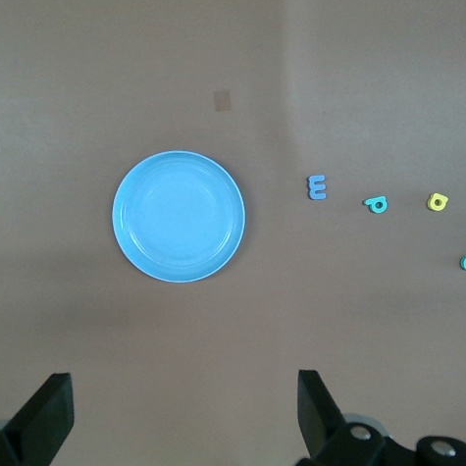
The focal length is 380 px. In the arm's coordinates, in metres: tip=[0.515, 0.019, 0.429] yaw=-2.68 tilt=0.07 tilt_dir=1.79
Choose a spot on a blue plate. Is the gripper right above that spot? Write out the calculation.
Blue plate: at (179, 210)
Going straight down, the gripper lands at: (209, 232)
Offset right in the image ≈ -0.046 m
Offset up in the image ≈ 0.035 m
Image right, in the arm's axes = (cos(yaw), sin(yaw)) = (cos(-2.68), sin(-2.68)) = (-0.895, -0.445)
Image up, in the arm's axes = (-sin(yaw), cos(yaw)) = (0.445, -0.895)
Move = offset right × image right + offset up × image up = -0.046 × (-0.895, -0.445) + 0.035 × (0.445, -0.895) = (0.057, -0.011) m
New position = tip + move = (0.515, 0.019) + (0.057, -0.011) = (0.572, 0.008) m
Length of the move = √(0.057² + (-0.011)²) = 0.058 m
Lined up (within 0.02 m)? 0.058 ≥ 0.02, so no
